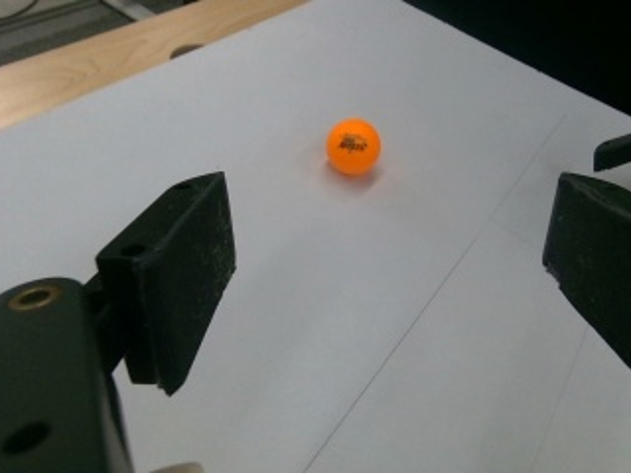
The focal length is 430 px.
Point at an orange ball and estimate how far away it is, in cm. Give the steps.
Position in the image: (351, 144)
Edge pixels: (352, 119), (352, 174)
Size in the image = 174 - 119 = 55 px
Real size ≈ 3.9 cm
Distance from the camera = focal length * real size / size in the image = 430 * 3.9 / 55 = 30.5 cm
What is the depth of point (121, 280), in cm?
7.0
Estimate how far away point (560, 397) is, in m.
0.25
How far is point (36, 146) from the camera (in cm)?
29.0
